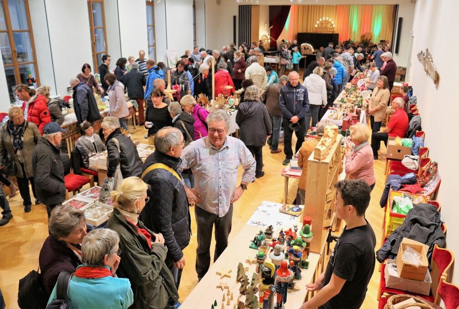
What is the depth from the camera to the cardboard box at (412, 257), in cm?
324.8
